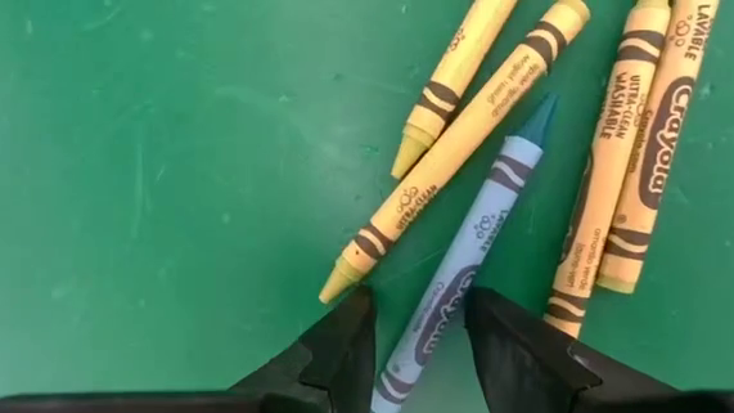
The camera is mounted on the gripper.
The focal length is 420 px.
the blue crayon at (464,278) horizontal offset from tool tip - 0.9 centimeters to the right
the blue crayon at (464,278) depth from viewpoint - 10.0 centimeters
